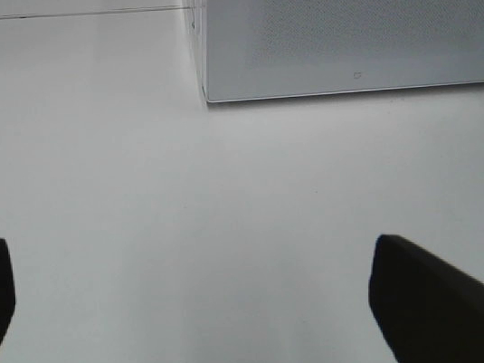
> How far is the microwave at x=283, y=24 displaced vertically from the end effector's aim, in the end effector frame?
Target offset 3.2 cm up.
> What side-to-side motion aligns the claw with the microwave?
9.8 cm to the right, approximately.
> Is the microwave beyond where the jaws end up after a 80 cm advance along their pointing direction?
no
